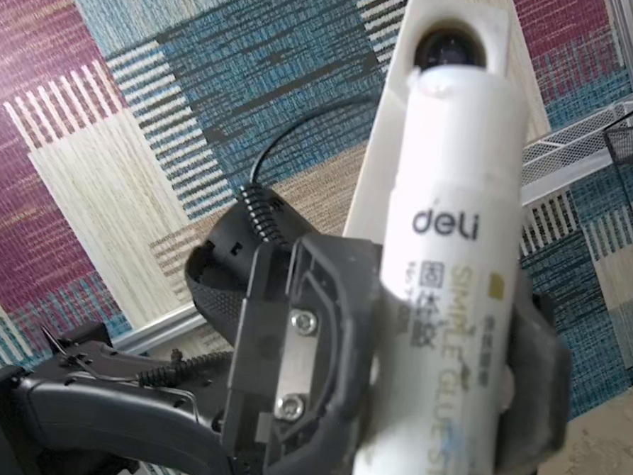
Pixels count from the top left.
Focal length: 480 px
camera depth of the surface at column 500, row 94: 81 millimeters
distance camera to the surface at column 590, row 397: 730 millimeters
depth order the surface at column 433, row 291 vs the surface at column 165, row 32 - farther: the surface at column 165, row 32
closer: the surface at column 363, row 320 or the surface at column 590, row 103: the surface at column 363, row 320
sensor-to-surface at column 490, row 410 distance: 72 millimeters
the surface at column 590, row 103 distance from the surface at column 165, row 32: 603 millimeters
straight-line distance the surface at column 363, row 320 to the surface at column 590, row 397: 841 millimeters
